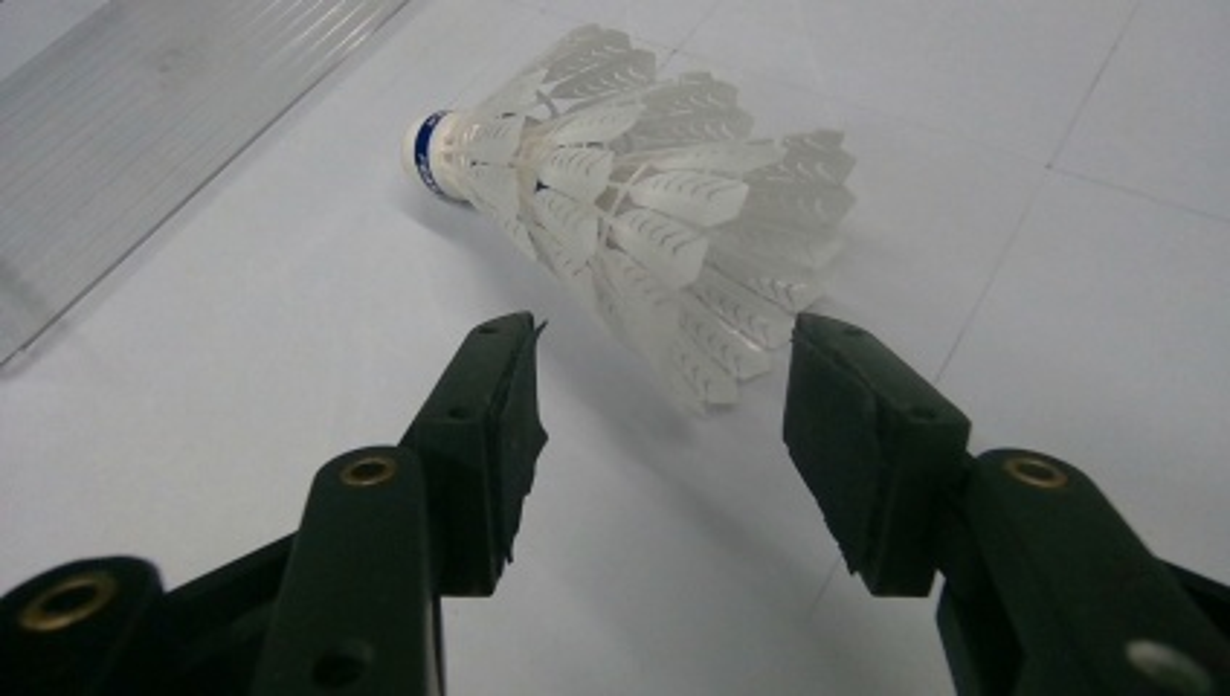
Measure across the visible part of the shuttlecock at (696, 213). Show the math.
Actual span ≈ 9.0 cm
Opposite edges: (526, 71), (804, 303)
Apparent span = √((804 - 526)² + (303 - 71)²) = 362 px
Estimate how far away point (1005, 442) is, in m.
0.139
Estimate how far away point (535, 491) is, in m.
0.153
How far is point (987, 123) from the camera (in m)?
0.181
